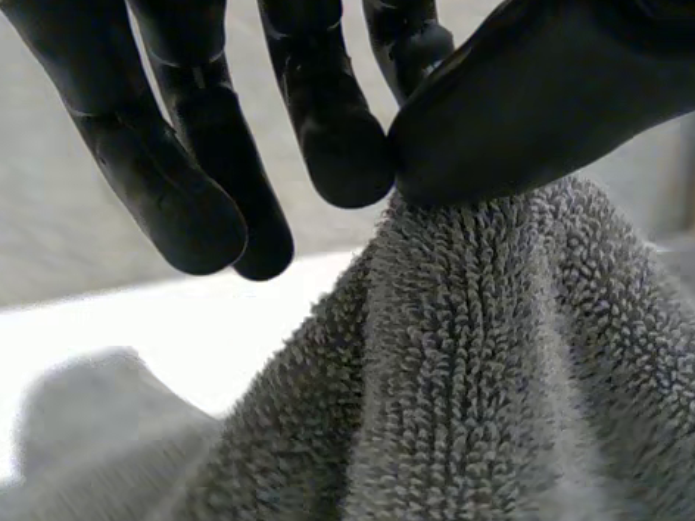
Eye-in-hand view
Operator: Estimate the camera's range to the spot at pixel [184, 334].
Robot: 523 mm
Operator: Tell me the distance from the camera to the spot at pixel [9, 58].
Robot: 568 mm
Operator: which is deeper the spot at pixel [83, 298] or the spot at pixel [327, 246]
Robot: the spot at pixel [327, 246]
Operator: Estimate the distance between the camera and the spot at pixel [50, 169].
Robot: 602 mm
Operator: I'd like the distance from the camera to the spot at pixel [44, 277].
Robot: 617 mm
Operator: What's the range from the camera to the spot at pixel [28, 225]?
Robot: 601 mm
